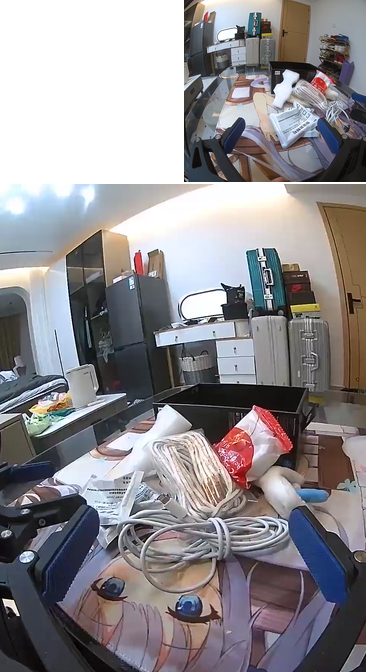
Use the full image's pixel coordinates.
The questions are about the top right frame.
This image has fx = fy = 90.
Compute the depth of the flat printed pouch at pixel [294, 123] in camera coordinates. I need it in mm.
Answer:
139
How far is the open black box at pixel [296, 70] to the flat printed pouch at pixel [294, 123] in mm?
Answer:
140
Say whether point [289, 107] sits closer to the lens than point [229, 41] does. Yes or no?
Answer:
Yes
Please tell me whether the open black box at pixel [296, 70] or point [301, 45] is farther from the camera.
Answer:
point [301, 45]
